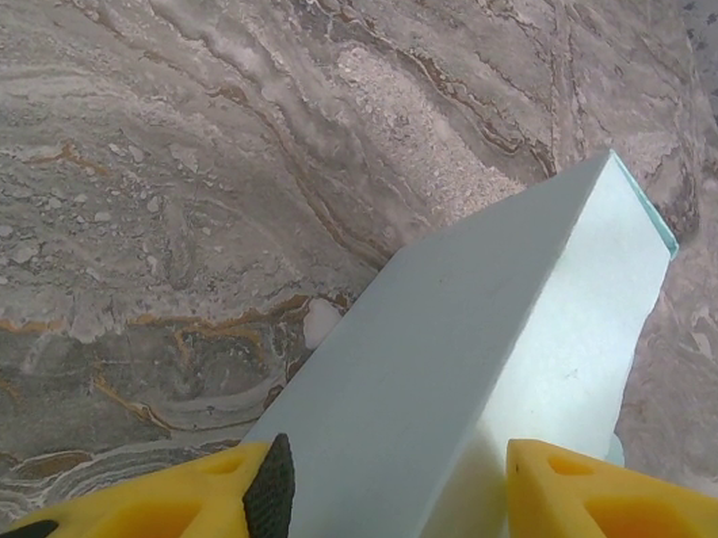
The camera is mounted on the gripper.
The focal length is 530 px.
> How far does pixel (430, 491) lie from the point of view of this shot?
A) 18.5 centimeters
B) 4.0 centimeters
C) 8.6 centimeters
C
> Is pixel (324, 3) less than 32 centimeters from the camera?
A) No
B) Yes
B
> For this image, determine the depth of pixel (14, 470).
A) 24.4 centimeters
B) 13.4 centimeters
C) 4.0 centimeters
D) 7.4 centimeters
B
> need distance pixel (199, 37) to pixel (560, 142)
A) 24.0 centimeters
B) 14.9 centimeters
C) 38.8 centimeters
A
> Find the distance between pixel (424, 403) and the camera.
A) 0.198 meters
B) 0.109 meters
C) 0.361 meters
B
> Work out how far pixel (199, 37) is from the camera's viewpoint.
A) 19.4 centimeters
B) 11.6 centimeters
A
